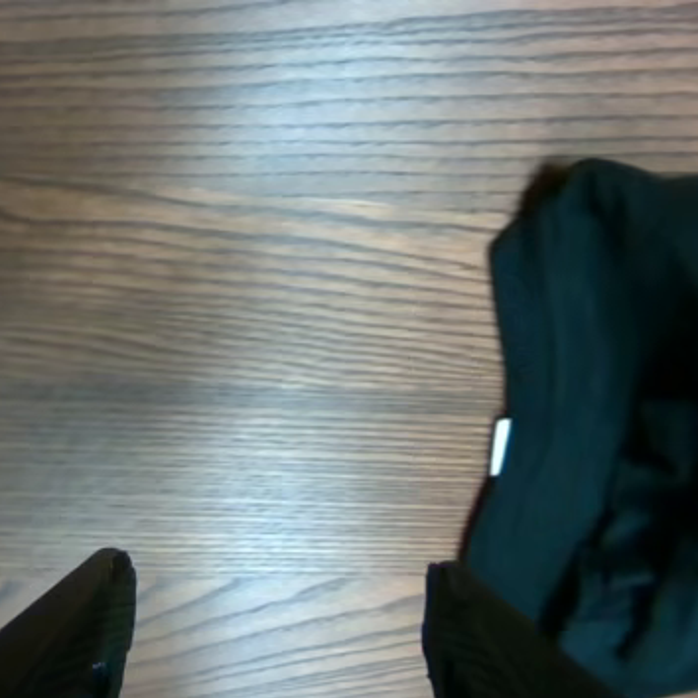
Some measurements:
Operator: What is the separation between the fingertips and the cloth at (691, 535)?
Robot: approx. 27.7 cm
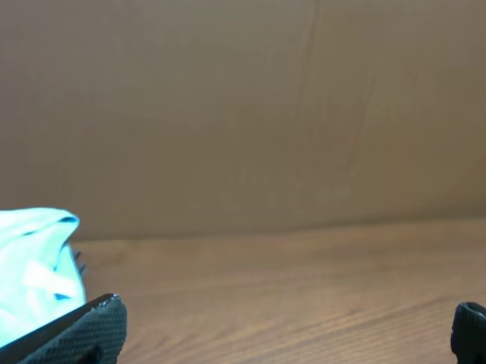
Operator: What is the separation between the fingertips and the garment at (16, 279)?
Robot: approx. 33.7 cm
